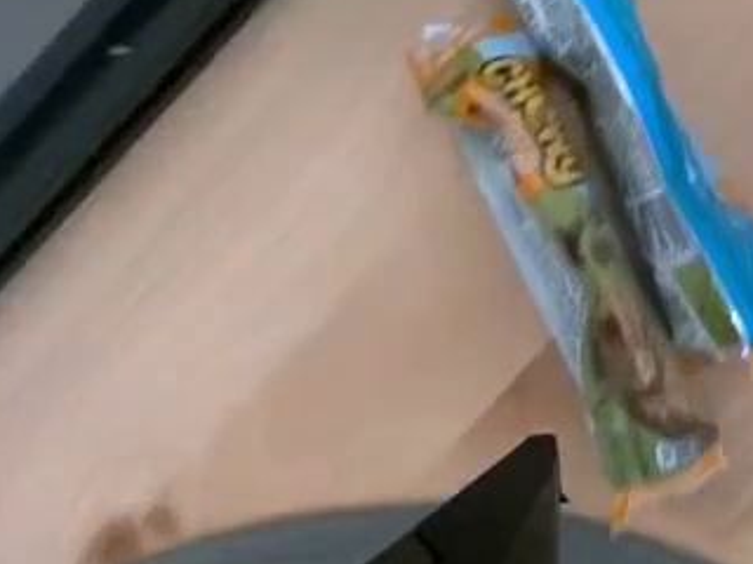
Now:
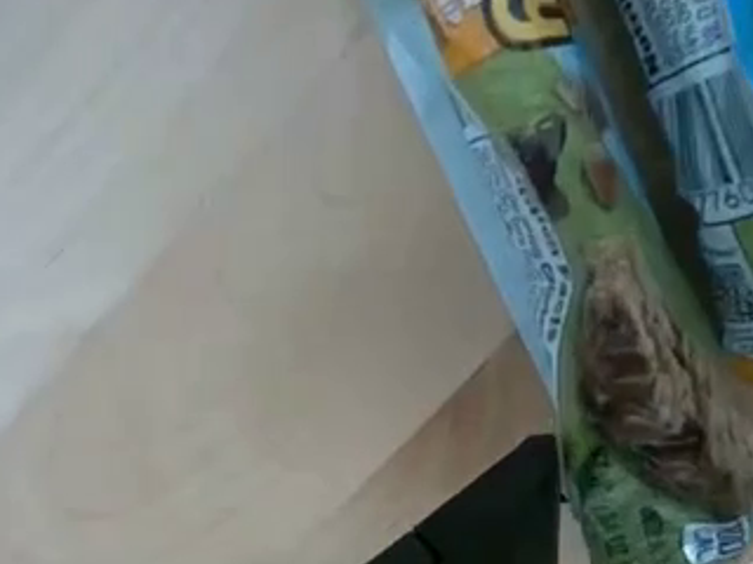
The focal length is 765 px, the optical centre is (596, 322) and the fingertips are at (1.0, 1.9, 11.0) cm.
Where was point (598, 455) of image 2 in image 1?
[604, 403]
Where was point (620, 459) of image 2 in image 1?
[617, 404]
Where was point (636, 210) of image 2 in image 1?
[621, 264]
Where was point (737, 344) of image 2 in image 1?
[681, 337]
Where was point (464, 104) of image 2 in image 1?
[526, 213]
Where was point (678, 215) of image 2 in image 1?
[643, 266]
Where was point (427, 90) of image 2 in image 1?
[500, 204]
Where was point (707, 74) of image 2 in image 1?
[651, 196]
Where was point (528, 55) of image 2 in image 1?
[563, 191]
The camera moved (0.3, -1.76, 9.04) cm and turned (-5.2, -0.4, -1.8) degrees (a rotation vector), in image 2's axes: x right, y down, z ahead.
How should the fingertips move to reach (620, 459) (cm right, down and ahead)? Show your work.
In image 1: (617, 404)
Lens distortion: small
Corrected for the turn = (617, 404) rotated by (5.2, 0.4, 1.8) degrees = (621, 335)
Parallax in y = 335 - 459 = -124 px
Pixels from centre = 335 - 322 = 13 px
Depth = (focal length × move down - pixels from centre × move ahead) / parallax = (765 × (-1.76) - 13 × 9.04) / (-124) = (-1346.4 - 117.52) / (-124) = -1463.92 / (-124) = 11.8 cm
Right of the camera = (x - centre x) × depth / focal length = (620 - 596) × 11.8 / 765 = 0.4 cm
Down from the camera = (y - centre y) × depth / focal length = (459 - 322) × 11.8 / 765 = 2.1 cm
From the fingertips = (right, down, depth) - fingertips = (0.4, 2.1, 11.8) - (1.0, 1.9, 11.0) = (-0.6, 0.2, 0.8) cm
Between the fingers? maybe
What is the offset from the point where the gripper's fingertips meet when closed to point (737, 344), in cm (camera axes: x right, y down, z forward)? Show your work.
In image 1: (681, 337)
Lens distortion: small
Corrected for the turn = (681, 337) rotated by (5.2, 0.4, 1.8) degrees = (687, 270)
Parallax in y = 270 - 344 = -74 px
Pixels from centre = 270 - 322 = -52 px
Depth = (focal length × move down - pixels from centre × move ahead) / parallax = (765 × (-1.76) - (-52) × 9.04) / (-74) = (-1346.4 - (-470.08)) / (-74) = -876.32 / (-74) = 11.8 cm
Right of the camera = (x - centre x) × depth / focal length = (737 - 596) × 11.8 / 765 = 2.2 cm
Down from the camera = (y - centre y) × depth / focal length = (344 - 322) × 11.8 / 765 = 0.3 cm
From the fingertips = (right, down, depth) - fingertips = (2.2, 0.3, 11.8) - (1.0, 1.9, 11.0) = (1.2, -1.6, 0.8) cm
Between the fingers? maybe
